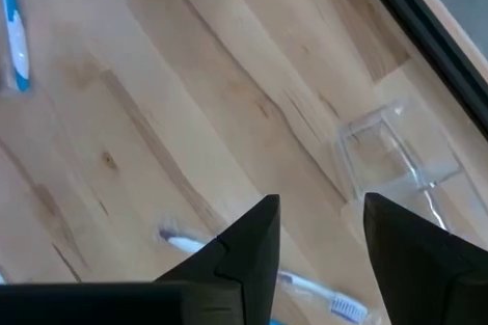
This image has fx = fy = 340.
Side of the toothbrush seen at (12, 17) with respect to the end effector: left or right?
Left
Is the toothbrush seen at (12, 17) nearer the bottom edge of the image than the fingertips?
No
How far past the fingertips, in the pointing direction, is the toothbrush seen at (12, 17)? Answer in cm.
22.6cm
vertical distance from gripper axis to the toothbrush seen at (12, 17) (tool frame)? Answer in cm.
Up: 6.5cm
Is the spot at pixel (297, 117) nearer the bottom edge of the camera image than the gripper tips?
No
